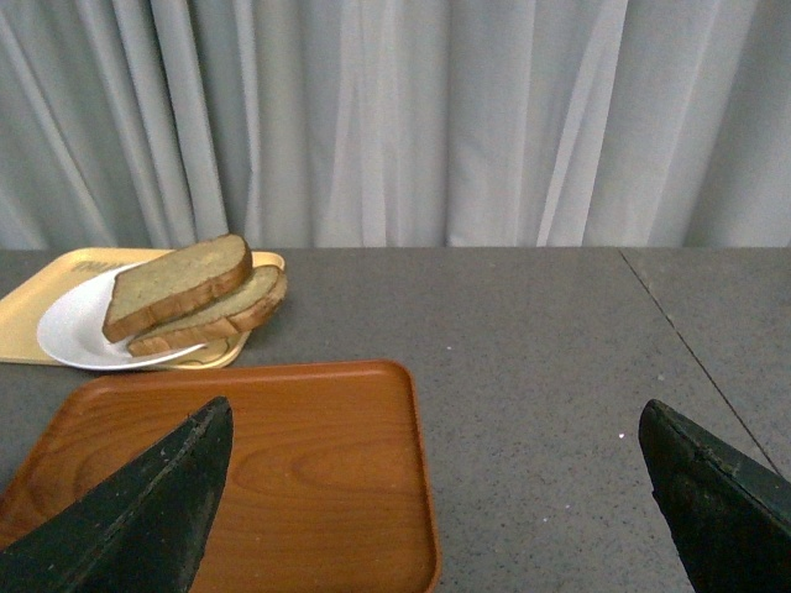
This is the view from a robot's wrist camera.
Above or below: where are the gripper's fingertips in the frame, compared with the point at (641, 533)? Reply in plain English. In the frame, the gripper's fingertips are above the point at (641, 533).
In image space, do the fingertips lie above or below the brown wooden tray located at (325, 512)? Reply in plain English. In the photo, the fingertips are above the brown wooden tray located at (325, 512).
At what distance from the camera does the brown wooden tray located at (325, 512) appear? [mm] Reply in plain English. I'd say 344 millimeters.
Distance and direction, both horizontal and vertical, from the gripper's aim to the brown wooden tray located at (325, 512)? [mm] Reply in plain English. Translate 58 millimeters left and 230 millimeters down.
